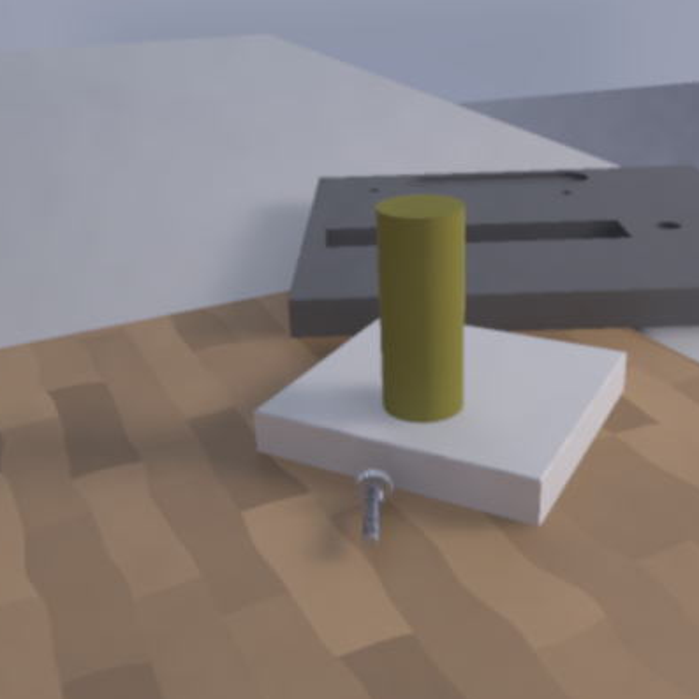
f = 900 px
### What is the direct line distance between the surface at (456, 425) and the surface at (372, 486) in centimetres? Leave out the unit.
3.0

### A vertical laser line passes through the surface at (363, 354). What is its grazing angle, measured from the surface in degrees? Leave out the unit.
90

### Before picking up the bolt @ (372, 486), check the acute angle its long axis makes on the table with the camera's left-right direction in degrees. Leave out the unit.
86

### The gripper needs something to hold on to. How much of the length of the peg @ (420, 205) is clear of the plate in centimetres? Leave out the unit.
5.6

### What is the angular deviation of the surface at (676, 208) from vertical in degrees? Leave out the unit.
90

